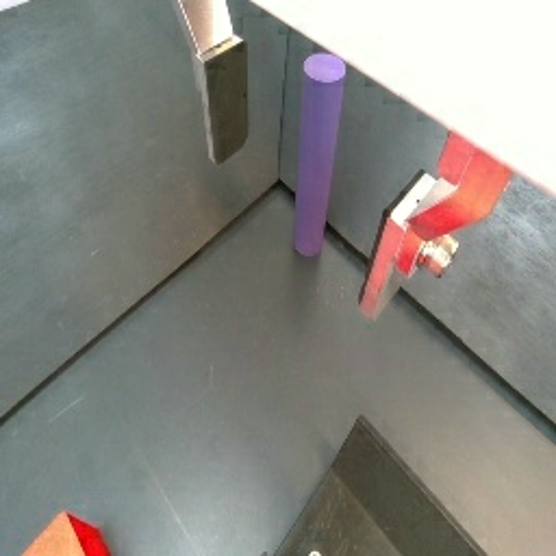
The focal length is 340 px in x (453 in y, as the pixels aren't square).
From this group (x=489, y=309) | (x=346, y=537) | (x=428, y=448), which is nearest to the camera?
(x=346, y=537)

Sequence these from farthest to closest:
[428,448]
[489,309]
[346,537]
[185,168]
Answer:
[185,168], [489,309], [428,448], [346,537]

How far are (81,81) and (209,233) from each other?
15.5cm

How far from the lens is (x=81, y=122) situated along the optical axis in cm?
29.9

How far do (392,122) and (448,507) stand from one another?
0.265 metres

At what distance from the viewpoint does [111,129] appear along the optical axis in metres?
0.312

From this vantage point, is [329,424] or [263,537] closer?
[263,537]

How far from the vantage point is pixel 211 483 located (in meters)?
0.262

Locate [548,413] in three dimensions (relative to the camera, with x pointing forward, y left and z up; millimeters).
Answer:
(276, -227, -82)

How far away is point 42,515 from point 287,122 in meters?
0.366

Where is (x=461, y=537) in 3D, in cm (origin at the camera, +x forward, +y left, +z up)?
(21.4, -12.1, -12.3)

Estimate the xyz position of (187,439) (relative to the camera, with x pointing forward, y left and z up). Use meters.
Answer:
(0.277, 0.068, -0.098)

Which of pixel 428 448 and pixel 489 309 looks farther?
pixel 489 309

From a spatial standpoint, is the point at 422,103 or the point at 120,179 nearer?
the point at 422,103

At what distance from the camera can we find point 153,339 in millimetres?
320

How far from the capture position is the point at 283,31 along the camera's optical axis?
1.328ft

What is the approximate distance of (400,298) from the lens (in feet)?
1.122

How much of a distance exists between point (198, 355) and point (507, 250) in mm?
281

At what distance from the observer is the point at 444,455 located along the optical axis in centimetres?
27.3

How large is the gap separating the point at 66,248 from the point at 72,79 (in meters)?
0.111

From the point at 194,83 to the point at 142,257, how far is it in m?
0.145

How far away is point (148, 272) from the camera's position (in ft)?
1.096

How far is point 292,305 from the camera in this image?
1.110ft
